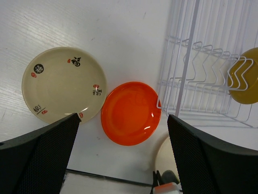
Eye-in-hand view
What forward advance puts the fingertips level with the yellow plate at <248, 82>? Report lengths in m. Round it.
0.21 meters
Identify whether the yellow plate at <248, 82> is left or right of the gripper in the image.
right
